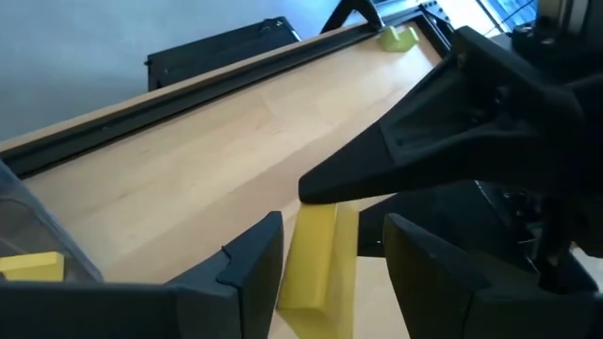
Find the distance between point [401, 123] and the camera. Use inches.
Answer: 4.3 inches
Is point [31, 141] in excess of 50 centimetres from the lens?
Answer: nope
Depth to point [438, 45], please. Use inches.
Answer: 23.3 inches
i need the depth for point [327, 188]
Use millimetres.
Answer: 108 millimetres
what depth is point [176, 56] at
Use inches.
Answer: 29.3 inches
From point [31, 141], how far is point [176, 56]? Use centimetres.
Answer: 56.6 centimetres
